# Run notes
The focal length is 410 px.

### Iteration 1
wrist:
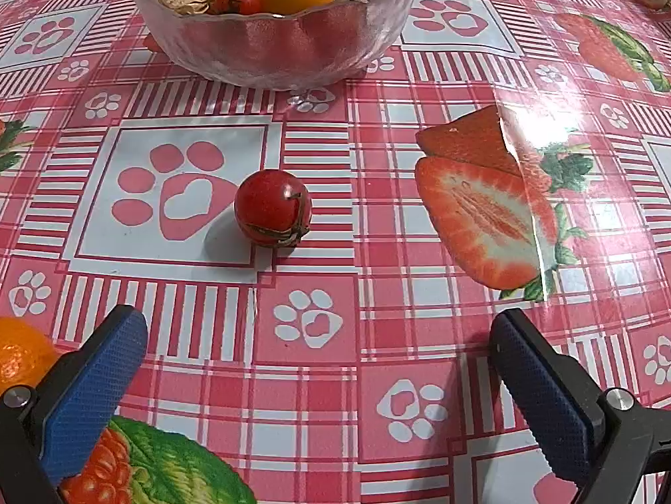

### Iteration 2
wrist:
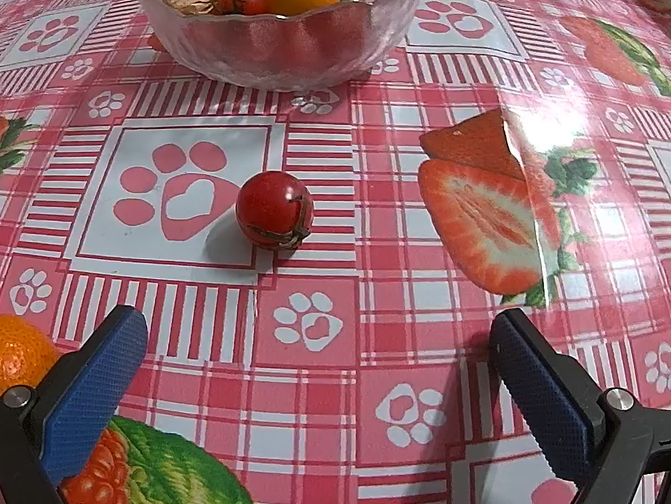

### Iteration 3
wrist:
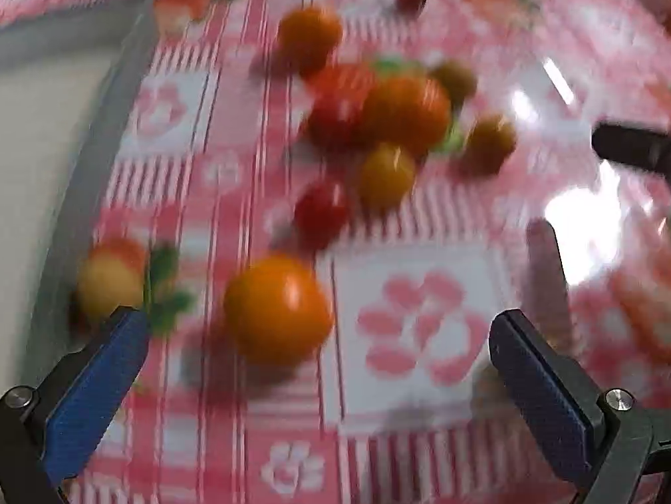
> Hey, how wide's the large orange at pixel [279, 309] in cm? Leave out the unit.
3.3
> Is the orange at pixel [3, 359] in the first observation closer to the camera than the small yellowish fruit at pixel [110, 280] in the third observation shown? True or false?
True.
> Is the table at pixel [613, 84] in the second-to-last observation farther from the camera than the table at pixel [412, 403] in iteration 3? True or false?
True.
